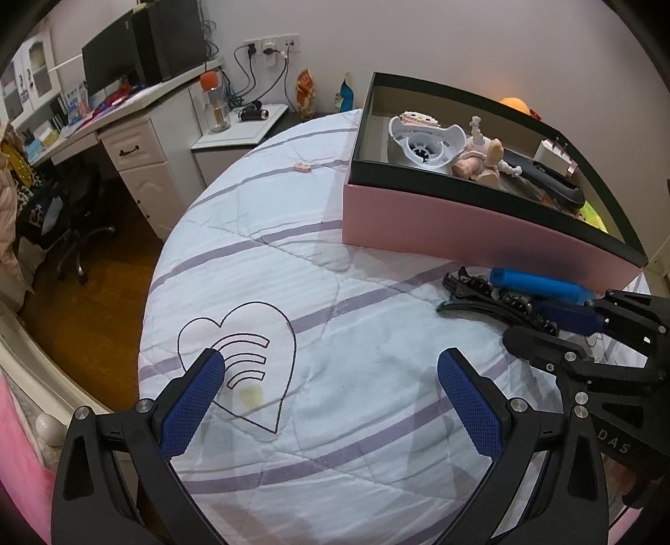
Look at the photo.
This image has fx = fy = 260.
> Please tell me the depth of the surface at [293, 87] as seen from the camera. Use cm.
approx. 90.6 centimetres
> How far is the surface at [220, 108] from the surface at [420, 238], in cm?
approx. 100.5 centimetres
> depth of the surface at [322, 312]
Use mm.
approx. 132 millimetres
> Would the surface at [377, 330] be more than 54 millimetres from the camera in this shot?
yes
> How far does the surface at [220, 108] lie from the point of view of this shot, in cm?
approx. 77.6 centimetres
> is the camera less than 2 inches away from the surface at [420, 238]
no
